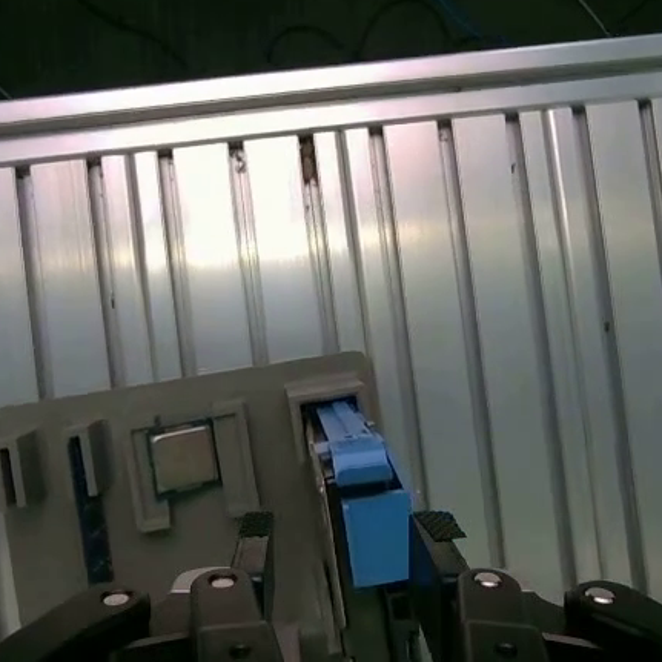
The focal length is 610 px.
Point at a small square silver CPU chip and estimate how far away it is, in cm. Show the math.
Pixel: (183, 450)
Edge pixels: (152, 464), (215, 452)
Apparent size = √((215 − 152)² + (464 − 452)²) = 64 px
Actual size ≈ 3.3 cm
Depth = focal length × actual size / apparent size = 610 × 3.3 / 64 = 31.5 cm
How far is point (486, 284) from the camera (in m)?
0.348
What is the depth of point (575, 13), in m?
1.223
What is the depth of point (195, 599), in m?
0.105
